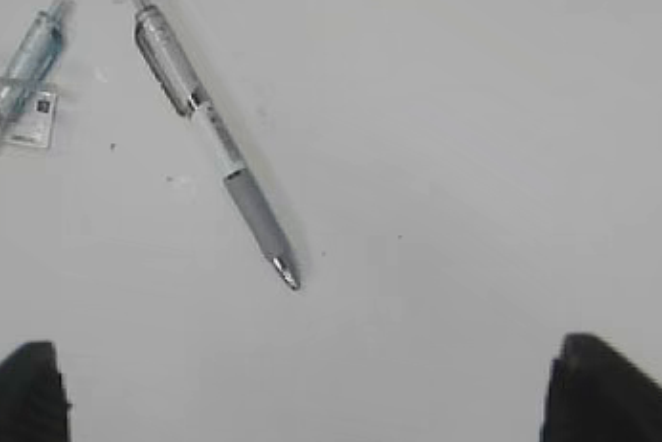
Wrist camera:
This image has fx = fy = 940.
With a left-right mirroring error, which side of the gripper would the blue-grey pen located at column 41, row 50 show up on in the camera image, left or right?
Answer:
Right.
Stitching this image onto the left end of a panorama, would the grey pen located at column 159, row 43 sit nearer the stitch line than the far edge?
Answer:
No.
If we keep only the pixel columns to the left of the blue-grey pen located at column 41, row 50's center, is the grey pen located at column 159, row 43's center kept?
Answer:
No.
